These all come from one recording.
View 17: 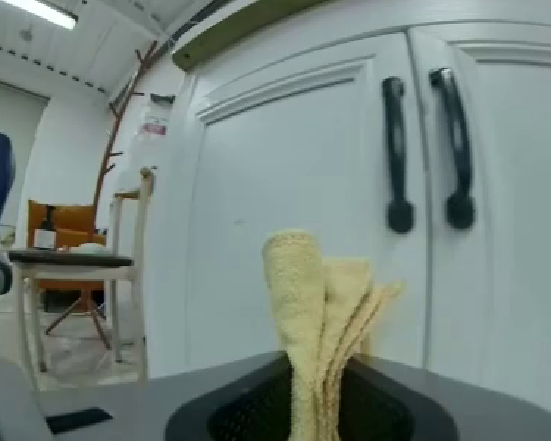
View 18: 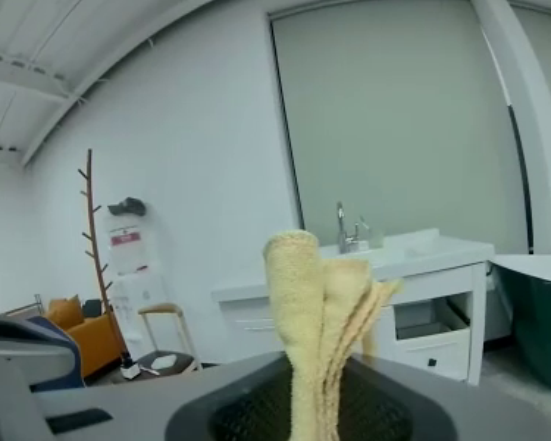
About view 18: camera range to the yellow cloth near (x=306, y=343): 8.5 centimetres
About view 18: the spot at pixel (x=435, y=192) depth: 109.1 centimetres
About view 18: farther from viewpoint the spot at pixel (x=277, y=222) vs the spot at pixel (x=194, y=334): The spot at pixel (x=194, y=334)
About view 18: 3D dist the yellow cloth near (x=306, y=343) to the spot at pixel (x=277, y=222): 120.3 centimetres
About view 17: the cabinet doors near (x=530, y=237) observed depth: 8.0 centimetres
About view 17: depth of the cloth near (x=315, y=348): 8.6 centimetres
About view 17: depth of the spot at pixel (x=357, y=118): 16.4 centimetres
